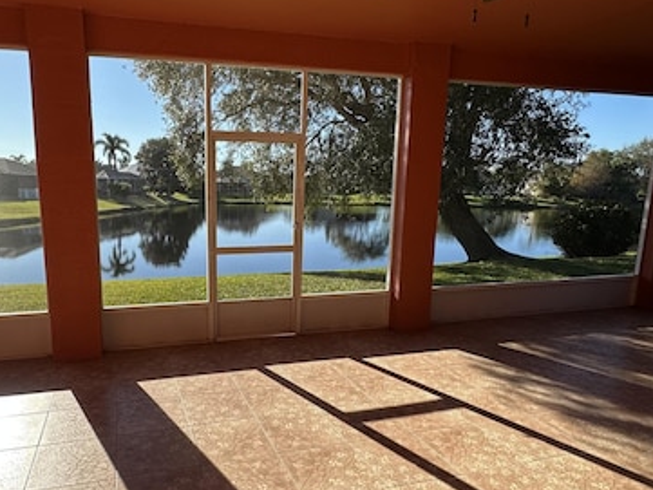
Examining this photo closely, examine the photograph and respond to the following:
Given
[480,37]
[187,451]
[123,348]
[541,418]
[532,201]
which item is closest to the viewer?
[187,451]

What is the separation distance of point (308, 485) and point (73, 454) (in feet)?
4.18

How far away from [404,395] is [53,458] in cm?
229

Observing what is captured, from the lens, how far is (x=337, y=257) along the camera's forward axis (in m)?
4.98

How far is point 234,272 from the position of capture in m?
4.19

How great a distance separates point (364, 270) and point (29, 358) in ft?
12.3

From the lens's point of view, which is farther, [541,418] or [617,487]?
[541,418]

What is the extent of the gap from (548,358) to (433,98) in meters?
2.62

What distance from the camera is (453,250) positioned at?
18.1 ft

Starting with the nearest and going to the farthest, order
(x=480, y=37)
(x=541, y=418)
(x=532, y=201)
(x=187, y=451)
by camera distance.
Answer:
(x=187, y=451) → (x=541, y=418) → (x=480, y=37) → (x=532, y=201)

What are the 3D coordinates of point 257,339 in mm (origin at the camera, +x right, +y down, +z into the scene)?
(-721, 945, 4208)

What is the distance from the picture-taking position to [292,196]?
4438 mm

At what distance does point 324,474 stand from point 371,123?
14.3ft

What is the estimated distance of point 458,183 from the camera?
6.49 metres

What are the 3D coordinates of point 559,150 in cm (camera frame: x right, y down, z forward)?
(301, -122, 669)

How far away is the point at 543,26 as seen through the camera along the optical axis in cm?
424

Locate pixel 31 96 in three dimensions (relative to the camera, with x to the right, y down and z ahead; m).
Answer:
(-2.31, -1.15, 3.13)

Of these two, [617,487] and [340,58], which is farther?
[340,58]

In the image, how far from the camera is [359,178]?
557 centimetres

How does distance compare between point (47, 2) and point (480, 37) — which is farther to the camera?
point (480, 37)

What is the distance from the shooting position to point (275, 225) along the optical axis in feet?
14.5

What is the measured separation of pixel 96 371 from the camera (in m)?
3.17

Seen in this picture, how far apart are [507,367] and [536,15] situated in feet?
9.24
